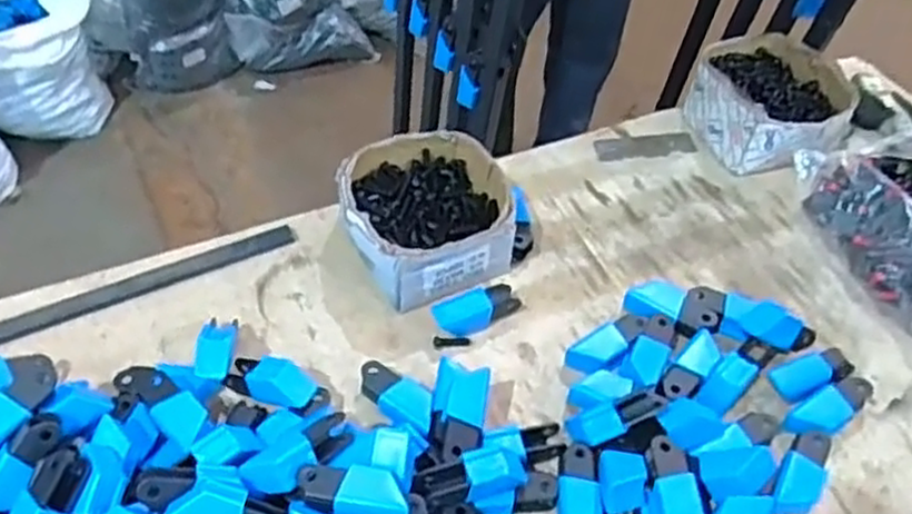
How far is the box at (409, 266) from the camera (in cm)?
86.2
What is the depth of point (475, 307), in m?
0.773
